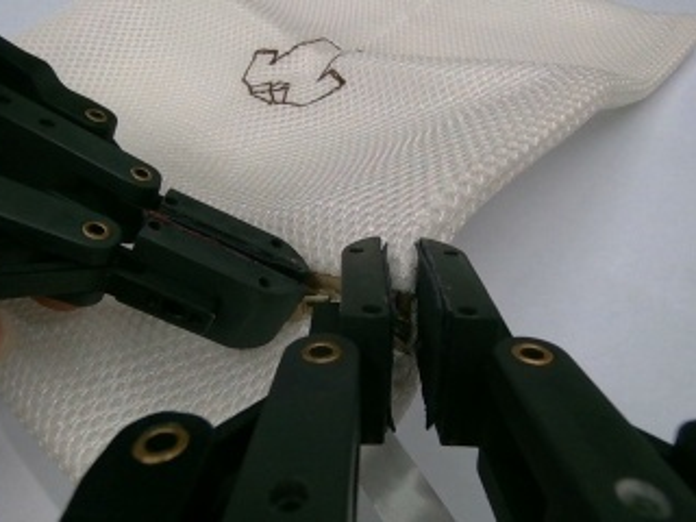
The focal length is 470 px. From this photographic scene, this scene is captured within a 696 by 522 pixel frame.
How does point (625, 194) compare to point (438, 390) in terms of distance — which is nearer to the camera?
point (438, 390)

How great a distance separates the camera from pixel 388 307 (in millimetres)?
78

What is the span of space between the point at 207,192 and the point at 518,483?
0.513ft

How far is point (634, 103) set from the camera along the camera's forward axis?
23.4 centimetres

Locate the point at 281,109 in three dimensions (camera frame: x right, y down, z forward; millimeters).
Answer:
(-32, -74, 231)

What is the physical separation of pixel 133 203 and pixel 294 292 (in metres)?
0.038

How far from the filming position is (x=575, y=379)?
61 millimetres

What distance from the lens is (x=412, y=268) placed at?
10.2 cm

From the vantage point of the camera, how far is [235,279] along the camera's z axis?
0.092 meters

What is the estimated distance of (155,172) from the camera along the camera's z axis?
4.13 inches

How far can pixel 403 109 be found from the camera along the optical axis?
0.214m

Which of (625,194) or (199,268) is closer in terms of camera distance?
(199,268)

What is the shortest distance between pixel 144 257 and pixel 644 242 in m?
0.179

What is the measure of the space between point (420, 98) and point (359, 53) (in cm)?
6.1

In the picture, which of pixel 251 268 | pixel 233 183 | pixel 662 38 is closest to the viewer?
pixel 251 268

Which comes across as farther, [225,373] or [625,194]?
[625,194]

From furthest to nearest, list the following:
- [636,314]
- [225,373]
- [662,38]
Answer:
[662,38] → [636,314] → [225,373]

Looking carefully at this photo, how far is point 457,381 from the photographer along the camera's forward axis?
7.5cm

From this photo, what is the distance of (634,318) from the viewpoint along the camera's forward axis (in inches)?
6.36

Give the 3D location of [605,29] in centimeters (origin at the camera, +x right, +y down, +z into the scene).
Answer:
(14.4, -13.0, 26.0)

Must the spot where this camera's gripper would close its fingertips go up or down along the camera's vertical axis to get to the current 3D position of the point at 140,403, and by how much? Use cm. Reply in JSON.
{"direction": "down", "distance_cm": 2.9}

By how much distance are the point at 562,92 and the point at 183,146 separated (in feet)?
0.519

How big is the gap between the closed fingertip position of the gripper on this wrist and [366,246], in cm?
1.6

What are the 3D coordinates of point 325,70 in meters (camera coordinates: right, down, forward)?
(-0.012, -0.099, 0.246)

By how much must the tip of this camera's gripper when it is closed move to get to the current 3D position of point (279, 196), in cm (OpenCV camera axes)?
(-3.7, -3.0, 6.3)

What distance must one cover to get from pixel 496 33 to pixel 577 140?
0.302 ft

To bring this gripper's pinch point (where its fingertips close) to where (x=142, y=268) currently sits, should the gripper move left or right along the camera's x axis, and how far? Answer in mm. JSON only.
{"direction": "left", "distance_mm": 51}
